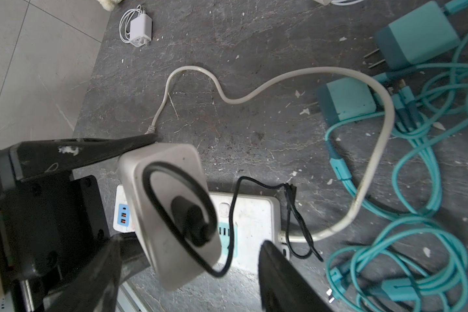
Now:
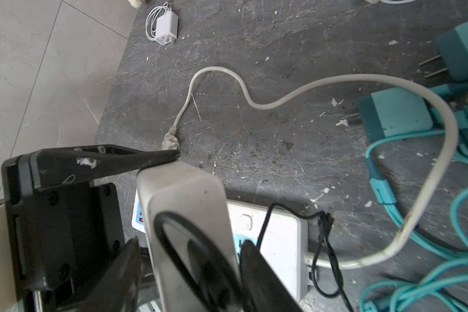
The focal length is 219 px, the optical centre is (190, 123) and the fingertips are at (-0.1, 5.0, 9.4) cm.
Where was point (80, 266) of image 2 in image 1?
[66, 255]
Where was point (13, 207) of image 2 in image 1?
out of view
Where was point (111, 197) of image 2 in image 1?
[93, 188]
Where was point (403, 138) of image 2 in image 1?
[354, 121]
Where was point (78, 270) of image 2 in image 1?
[65, 259]
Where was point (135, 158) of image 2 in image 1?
[116, 143]
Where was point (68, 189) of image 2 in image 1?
[50, 181]
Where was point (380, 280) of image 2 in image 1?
[341, 248]
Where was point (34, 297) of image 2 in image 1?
[21, 287]
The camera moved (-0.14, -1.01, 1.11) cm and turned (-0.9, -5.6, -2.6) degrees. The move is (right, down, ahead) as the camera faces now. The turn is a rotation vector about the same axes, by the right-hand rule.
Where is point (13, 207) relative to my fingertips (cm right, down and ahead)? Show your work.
In image 1: out of view, so can't triangulate
Depth by eye ≈ 12.8 cm
Right of the camera ≈ -10.3 cm
Down from the camera ≈ 4.6 cm
From the fingertips = (right, down, depth) - fingertips = (-10.3, 4.6, 12.8) - (-0.1, 5.0, 9.4) = (-10.2, -0.4, 3.4) cm
Would closing now pinch that exact spot? no
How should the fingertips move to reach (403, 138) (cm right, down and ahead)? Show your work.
In image 1: (354, 121)
Lens distortion: small
With the camera's turn undone = (354, 121) rotated by (0.9, 5.6, 2.6) degrees = (390, 126)
Parallax in x = 390 - 403 = -13 px
Pixels from centre = 390 - 190 = 200 px
Depth = (focal length * move right - pixels from centre * move ahead) / parallax = (219 * (-0.14) - 200 * 1.11) / (-13) = (-30.66 - 222) / (-13) = -252.66 / (-13) = 19.4 cm
Right of the camera ≈ 19.0 cm
Down from the camera ≈ 1.2 cm
From the fingertips = (right, down, depth) - fingertips = (19.0, 1.2, 19.4) - (-0.1, 5.0, 9.4) = (19.1, -3.8, 10.0) cm
Would closing now pinch that exact spot? no
